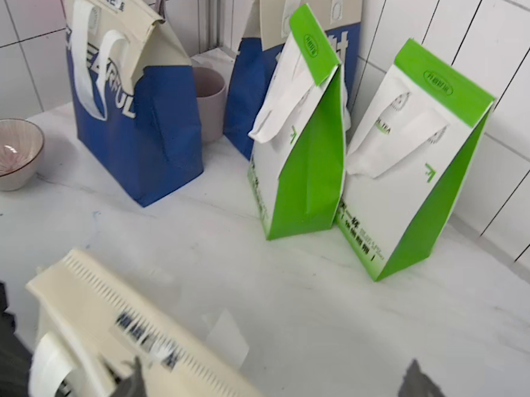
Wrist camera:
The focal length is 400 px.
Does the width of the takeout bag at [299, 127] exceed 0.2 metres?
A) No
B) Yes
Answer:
A) No
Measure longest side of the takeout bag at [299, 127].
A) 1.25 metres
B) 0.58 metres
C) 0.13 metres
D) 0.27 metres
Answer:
D) 0.27 metres
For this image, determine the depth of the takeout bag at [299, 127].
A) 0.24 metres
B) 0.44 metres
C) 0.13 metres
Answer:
B) 0.44 metres
